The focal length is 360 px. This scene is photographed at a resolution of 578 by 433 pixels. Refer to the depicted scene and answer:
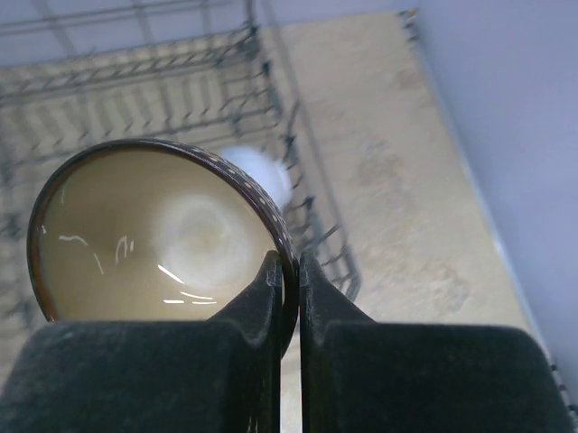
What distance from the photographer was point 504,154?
555 millimetres

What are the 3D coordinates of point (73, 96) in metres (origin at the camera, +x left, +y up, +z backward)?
(0.331, 0.186, -0.524)

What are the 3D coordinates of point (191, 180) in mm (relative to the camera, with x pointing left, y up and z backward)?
(44, 17, -151)

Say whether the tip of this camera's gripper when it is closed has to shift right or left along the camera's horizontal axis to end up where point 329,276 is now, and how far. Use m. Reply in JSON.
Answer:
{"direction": "right", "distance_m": 0.050}

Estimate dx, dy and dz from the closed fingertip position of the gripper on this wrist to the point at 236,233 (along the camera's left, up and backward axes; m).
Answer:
(0.026, 0.010, -0.016)

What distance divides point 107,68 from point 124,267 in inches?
19.65

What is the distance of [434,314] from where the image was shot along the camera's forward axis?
1.707 feet

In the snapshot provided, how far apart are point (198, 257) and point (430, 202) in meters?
0.47

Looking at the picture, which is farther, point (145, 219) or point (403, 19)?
point (403, 19)

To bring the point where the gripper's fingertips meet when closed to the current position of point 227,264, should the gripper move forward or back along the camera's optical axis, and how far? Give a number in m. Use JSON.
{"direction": "forward", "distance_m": 0.023}

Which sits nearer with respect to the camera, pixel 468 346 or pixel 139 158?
pixel 468 346

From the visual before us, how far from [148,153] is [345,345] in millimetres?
122

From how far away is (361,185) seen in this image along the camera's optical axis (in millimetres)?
556

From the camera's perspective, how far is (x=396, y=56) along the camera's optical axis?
0.63 meters

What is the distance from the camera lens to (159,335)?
0.03 meters

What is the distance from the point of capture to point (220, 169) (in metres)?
0.12

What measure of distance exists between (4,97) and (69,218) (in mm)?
523

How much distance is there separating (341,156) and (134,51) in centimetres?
36.7

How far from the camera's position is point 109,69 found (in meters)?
0.54

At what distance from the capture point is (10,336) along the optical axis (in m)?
0.44

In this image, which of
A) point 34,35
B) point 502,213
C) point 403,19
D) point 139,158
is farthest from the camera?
point 403,19

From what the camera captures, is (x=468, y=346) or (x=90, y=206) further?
(x=90, y=206)

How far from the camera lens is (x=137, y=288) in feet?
0.56

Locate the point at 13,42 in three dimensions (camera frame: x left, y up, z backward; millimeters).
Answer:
(397, 252, -495)

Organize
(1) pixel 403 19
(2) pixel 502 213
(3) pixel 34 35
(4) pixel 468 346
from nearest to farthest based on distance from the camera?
1. (4) pixel 468 346
2. (3) pixel 34 35
3. (2) pixel 502 213
4. (1) pixel 403 19

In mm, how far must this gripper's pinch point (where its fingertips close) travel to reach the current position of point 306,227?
372

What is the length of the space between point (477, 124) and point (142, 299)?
1.982 feet
